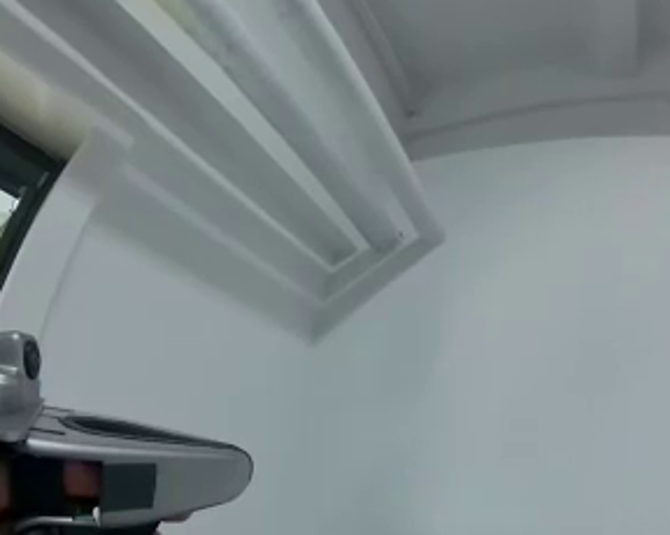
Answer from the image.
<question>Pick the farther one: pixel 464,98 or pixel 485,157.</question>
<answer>pixel 464,98</answer>
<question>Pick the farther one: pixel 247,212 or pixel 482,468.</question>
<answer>pixel 247,212</answer>
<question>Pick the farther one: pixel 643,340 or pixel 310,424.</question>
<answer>pixel 310,424</answer>
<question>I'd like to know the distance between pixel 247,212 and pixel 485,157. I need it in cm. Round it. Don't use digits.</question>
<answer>ninety-seven centimetres</answer>
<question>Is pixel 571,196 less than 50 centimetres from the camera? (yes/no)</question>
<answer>no</answer>
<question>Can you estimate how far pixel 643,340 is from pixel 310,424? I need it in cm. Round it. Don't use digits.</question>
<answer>one hundred fifteen centimetres</answer>
